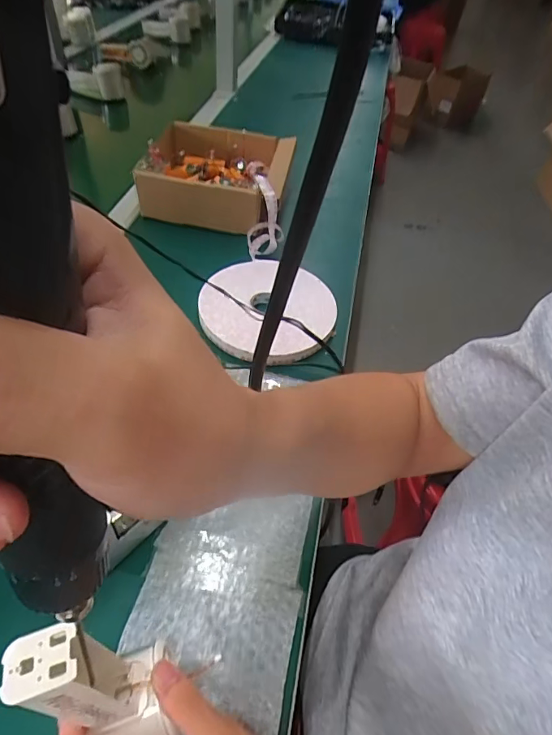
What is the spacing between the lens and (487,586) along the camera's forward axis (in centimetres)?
27.6

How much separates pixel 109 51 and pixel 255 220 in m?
1.042

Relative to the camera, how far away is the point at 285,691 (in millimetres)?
325

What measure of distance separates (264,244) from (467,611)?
20.03 inches

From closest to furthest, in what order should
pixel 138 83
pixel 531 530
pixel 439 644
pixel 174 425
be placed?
pixel 174 425 < pixel 531 530 < pixel 439 644 < pixel 138 83

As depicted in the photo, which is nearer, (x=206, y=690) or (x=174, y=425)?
(x=174, y=425)

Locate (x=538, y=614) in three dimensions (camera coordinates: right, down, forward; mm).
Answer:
(134, 126, 231)

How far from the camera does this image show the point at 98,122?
107.5cm

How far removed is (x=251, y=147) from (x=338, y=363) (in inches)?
18.66

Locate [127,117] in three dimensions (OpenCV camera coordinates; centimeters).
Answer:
(-35.3, -59.7, 108.0)

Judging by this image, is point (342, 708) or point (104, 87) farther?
point (104, 87)

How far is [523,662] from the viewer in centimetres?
24.9

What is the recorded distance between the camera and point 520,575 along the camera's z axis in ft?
0.832

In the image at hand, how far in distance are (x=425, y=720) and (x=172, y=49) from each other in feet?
5.737

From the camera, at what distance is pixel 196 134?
76.7cm

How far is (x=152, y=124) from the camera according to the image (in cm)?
110.2

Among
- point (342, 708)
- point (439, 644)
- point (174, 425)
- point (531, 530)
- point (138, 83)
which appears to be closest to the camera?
point (174, 425)

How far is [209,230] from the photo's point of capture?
689mm

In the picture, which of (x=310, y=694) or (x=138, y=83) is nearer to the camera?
(x=310, y=694)

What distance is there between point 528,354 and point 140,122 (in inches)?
44.10

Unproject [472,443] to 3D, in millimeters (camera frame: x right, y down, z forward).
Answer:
(126, 49, 291)

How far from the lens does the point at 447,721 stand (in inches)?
12.85

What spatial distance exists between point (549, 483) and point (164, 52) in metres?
1.679
